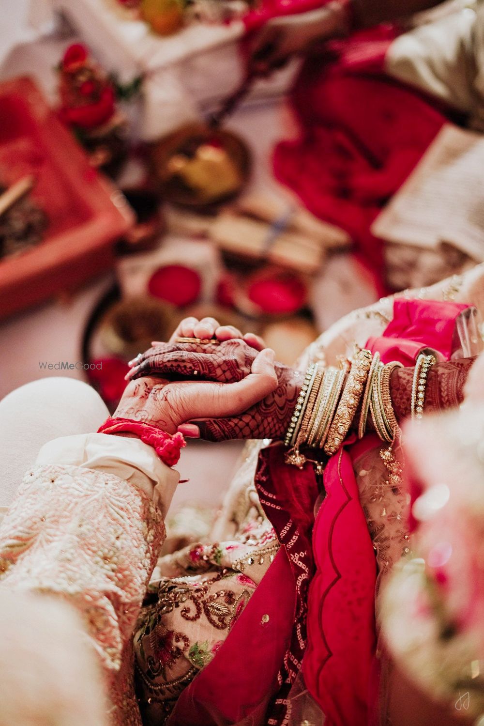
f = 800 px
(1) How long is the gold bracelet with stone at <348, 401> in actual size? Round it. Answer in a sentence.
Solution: I'd say 8 centimetres.
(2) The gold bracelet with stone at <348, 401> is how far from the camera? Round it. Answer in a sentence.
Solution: Its depth is about 55 centimetres.
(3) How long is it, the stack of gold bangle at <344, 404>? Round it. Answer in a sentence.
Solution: It comes to about 12 centimetres.
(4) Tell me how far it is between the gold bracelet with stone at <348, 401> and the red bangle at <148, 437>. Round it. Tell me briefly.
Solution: Somewhere around 14 centimetres.
